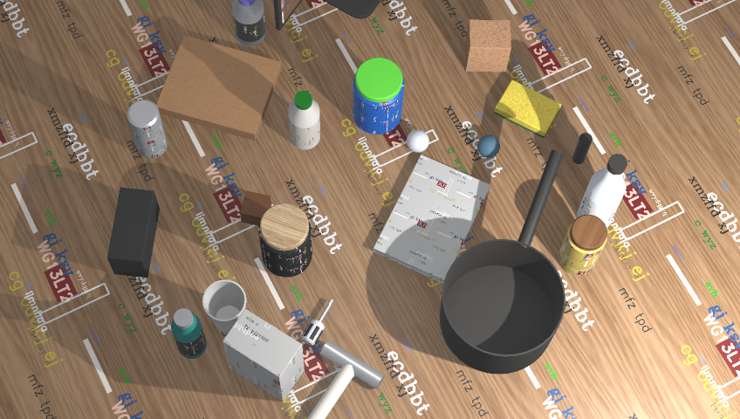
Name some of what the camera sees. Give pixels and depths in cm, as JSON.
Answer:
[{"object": "block", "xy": [133, 232], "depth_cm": 238.5}, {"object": "box", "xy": [263, 354], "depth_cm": 224.0}]

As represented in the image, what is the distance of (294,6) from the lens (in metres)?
2.486

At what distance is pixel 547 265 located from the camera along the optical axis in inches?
92.94

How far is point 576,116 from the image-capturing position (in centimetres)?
257.3

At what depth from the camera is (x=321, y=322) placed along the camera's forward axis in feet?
7.865

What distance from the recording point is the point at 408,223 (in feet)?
8.106

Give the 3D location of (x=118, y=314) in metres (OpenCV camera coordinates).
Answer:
(-0.423, 0.177, 2.417)

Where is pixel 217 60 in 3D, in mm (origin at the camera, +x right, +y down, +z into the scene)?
(-272, -266, 2571)

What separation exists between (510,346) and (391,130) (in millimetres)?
443

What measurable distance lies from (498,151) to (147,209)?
618mm

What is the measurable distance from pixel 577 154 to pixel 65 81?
0.920 meters

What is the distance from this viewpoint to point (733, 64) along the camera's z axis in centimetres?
261.9

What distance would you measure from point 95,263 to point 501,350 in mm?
704

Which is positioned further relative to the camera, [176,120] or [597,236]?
[176,120]

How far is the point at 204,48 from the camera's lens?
2579mm

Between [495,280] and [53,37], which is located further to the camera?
[53,37]

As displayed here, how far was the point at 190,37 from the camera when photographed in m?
2.588

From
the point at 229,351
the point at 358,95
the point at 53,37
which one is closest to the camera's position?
the point at 229,351
